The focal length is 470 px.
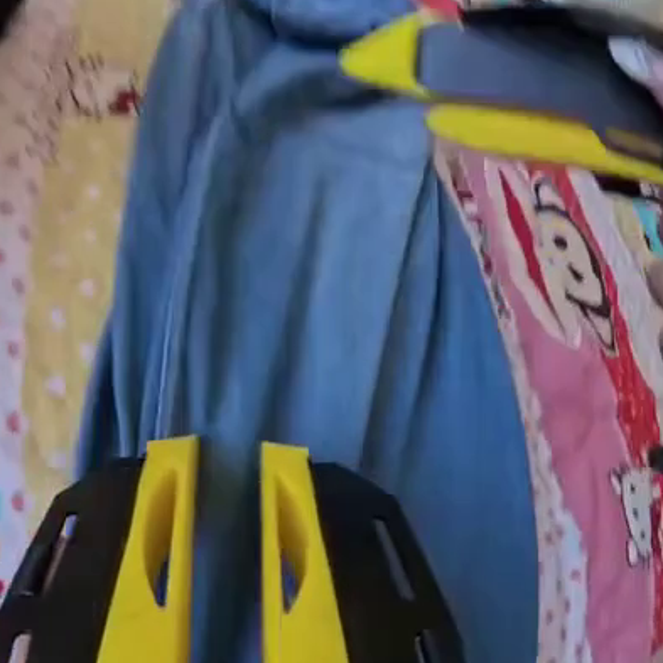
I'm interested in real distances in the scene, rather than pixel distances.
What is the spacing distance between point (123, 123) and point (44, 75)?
0.063 metres

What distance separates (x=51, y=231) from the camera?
18.9 cm

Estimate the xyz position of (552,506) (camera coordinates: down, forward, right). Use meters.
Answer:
(0.100, 0.272, 0.143)

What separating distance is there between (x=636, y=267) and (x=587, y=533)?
0.405 meters

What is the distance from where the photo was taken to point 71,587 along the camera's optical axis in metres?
0.066

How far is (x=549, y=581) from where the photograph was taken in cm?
24.2

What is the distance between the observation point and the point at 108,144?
226 mm

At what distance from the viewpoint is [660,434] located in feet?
1.313

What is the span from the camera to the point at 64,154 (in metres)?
0.212

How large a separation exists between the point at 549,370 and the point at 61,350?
0.312 meters

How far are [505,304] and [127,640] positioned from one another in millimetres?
331

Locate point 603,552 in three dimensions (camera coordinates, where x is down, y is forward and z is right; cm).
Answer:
(13.6, 28.0, 19.5)

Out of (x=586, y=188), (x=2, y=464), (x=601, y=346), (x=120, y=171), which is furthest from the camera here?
(x=586, y=188)

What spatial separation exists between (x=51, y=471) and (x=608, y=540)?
0.345 metres

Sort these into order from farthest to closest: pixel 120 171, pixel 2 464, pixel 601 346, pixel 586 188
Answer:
pixel 586 188, pixel 601 346, pixel 120 171, pixel 2 464

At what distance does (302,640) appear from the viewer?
6.5cm

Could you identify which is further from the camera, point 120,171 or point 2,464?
point 120,171

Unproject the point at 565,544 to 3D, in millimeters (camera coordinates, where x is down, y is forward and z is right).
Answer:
(122, 263, 153)

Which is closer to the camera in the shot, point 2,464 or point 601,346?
point 2,464

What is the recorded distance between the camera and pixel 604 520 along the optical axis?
295mm

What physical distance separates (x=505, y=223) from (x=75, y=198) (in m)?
0.329

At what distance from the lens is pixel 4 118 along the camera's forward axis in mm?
205

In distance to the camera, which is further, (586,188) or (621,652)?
(586,188)
